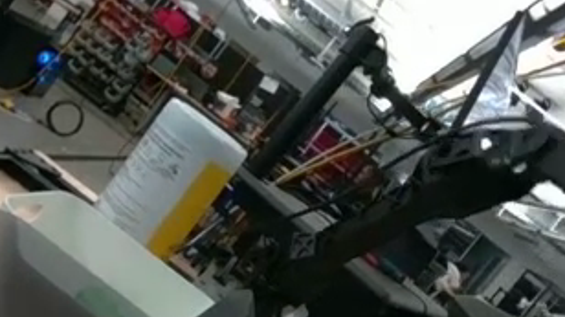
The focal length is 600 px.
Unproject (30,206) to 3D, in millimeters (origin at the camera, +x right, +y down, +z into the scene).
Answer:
(-211, 41, 502)

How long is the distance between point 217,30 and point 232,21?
14.5cm

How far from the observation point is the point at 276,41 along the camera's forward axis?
5.024 metres

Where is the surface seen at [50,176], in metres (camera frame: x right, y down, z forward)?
(-0.313, 0.026, 0.811)

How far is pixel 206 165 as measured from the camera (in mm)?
656

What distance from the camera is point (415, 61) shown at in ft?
16.510

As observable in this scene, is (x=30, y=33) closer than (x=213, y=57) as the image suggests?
Yes

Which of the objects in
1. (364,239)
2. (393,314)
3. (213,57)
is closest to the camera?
(364,239)

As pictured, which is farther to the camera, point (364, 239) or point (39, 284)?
point (364, 239)

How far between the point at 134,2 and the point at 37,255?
468.1cm

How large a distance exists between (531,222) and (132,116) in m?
3.194

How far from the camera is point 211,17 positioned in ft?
16.424

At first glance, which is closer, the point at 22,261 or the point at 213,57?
the point at 22,261

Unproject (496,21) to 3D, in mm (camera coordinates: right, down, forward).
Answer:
(1662, -1060, 4675)

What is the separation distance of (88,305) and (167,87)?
4.541 metres

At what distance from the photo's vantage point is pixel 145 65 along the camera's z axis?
485.3 centimetres

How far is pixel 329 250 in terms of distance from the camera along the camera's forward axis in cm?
72.1

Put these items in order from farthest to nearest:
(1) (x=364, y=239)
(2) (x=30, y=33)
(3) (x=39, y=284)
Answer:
(2) (x=30, y=33) > (1) (x=364, y=239) > (3) (x=39, y=284)

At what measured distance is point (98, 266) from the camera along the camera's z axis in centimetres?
53.6

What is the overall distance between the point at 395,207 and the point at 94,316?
345 millimetres

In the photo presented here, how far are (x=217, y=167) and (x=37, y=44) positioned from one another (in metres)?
3.983

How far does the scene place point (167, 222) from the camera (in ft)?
2.160

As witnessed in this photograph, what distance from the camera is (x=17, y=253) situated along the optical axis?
45.1cm
